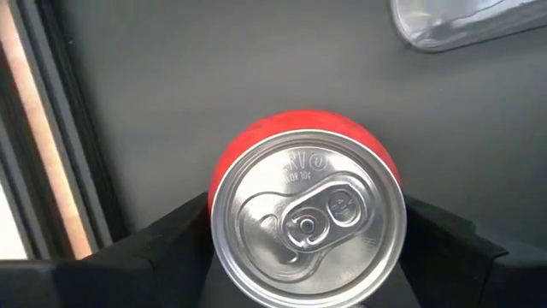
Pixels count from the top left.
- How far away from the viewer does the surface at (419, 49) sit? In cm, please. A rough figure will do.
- Around 18 centimeters.
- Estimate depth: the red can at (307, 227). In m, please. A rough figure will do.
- That's 0.08 meters.
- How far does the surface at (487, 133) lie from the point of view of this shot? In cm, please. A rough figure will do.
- That's 18 centimeters.
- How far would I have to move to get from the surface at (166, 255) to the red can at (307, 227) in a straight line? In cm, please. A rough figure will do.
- Straight line: 4 centimeters.
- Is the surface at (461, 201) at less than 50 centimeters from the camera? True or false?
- true
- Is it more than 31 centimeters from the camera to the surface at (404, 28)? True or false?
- false
